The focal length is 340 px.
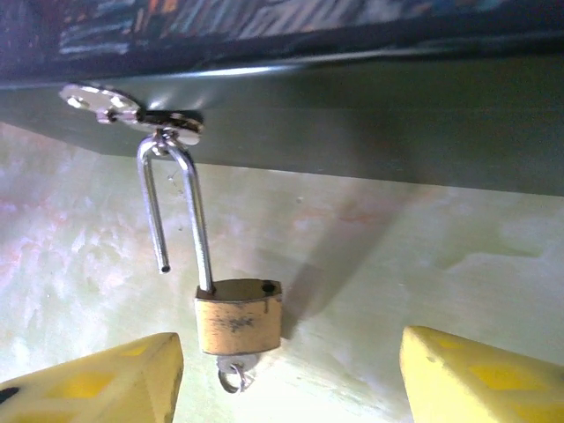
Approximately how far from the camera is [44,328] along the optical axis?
201 mm

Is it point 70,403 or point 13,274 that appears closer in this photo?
point 70,403

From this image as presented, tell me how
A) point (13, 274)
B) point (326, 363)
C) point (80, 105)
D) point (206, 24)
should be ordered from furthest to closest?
1. point (13, 274)
2. point (326, 363)
3. point (80, 105)
4. point (206, 24)

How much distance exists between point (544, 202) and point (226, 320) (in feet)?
0.356

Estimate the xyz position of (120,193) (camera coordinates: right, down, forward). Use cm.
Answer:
(-9.1, -1.0, 18.9)

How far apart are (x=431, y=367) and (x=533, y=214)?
2.49 inches

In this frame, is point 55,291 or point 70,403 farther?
point 55,291

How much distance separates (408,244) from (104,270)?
0.516 feet

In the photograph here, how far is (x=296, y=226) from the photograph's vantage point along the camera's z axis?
0.139 meters

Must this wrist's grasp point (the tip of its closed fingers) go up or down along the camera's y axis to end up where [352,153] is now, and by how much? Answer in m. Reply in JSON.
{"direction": "up", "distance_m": 0.053}

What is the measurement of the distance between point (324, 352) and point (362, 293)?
0.086 feet

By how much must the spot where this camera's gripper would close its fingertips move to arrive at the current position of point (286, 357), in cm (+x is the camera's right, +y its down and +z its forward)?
(-0.1, 2.0, 4.0)

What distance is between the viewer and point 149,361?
75 millimetres

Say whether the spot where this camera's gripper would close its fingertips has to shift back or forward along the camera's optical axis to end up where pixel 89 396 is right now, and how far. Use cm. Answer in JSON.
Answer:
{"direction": "back", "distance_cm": 3.1}

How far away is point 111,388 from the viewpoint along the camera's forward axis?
2.53 inches

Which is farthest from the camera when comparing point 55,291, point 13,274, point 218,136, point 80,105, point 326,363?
point 13,274

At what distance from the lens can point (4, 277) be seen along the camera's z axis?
0.227 metres

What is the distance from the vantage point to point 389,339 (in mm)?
118

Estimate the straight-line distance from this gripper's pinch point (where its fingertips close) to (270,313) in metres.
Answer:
0.029

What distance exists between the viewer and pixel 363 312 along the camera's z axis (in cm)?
12.3

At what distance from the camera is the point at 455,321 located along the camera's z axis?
4.33 inches

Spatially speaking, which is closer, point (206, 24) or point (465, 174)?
point (206, 24)

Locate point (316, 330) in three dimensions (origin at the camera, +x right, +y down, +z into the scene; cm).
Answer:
(1.2, 4.5, 13.0)

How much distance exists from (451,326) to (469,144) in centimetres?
6.5

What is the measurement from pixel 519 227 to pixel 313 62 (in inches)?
3.65

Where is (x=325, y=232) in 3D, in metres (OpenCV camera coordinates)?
(0.016, 0.008, 0.134)

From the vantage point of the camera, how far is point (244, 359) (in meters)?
0.141
